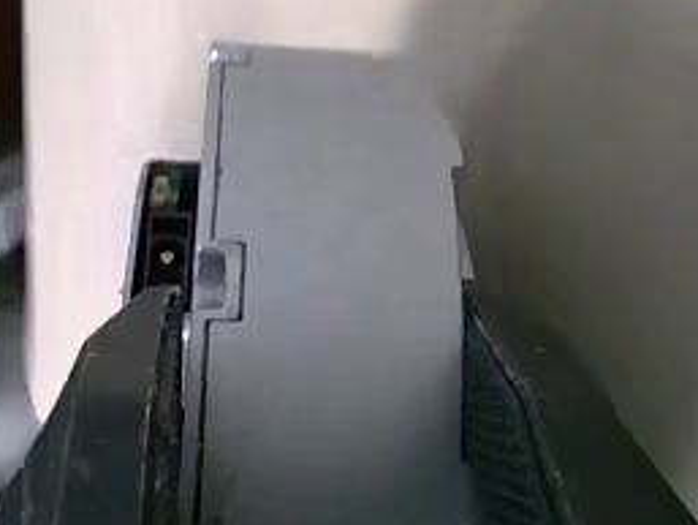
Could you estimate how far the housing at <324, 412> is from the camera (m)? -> approximately 0.086 m
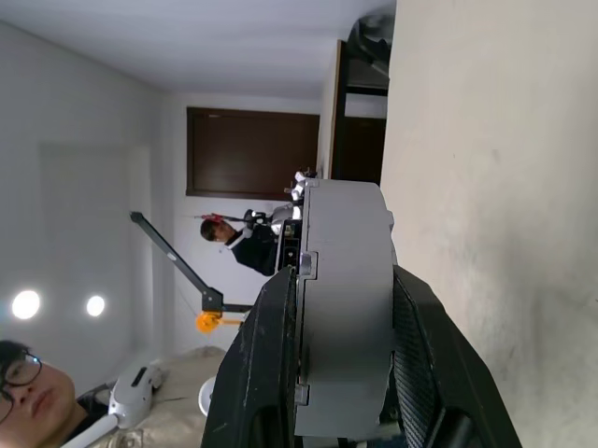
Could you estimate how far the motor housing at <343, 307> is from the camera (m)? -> approximately 0.087 m
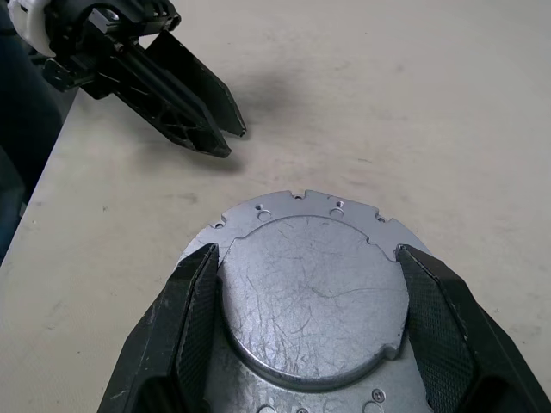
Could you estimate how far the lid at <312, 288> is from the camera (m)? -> approximately 0.096 m
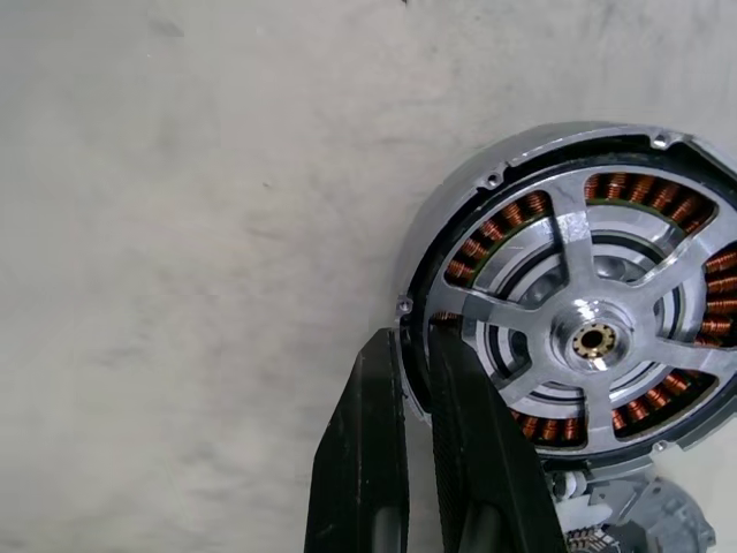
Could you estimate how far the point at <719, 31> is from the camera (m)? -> approximately 0.128 m
